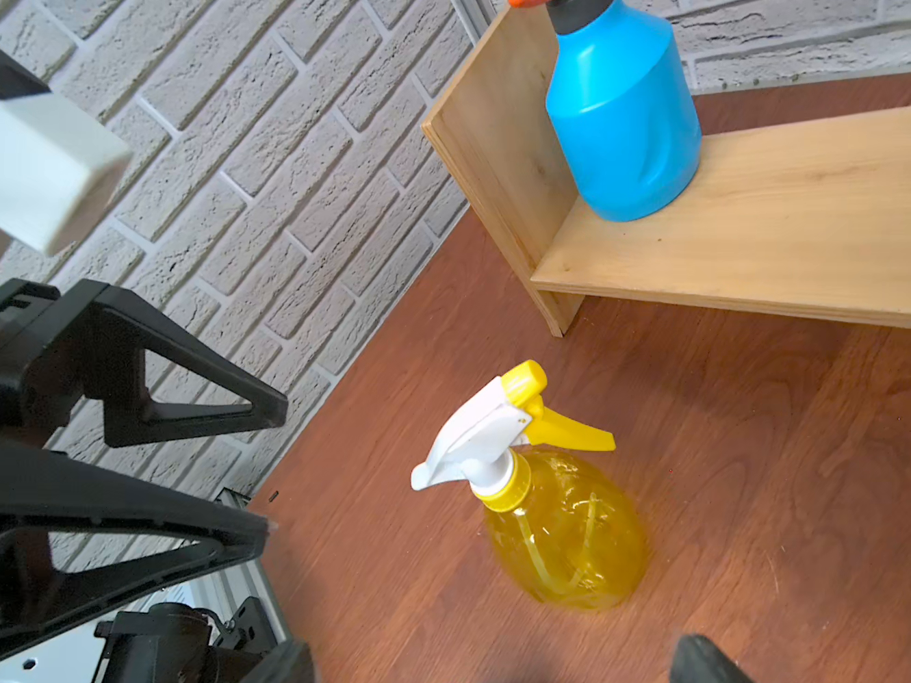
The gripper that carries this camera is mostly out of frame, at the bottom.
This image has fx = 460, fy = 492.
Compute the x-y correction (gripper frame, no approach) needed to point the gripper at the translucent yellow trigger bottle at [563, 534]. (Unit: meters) 0.036 m right, 0.091 m down
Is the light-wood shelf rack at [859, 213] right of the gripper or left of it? right
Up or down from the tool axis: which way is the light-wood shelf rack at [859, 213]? up
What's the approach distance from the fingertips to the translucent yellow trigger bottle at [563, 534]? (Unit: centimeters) about 14.1 cm
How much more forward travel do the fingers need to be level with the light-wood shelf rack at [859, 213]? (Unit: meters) about 0.232 m
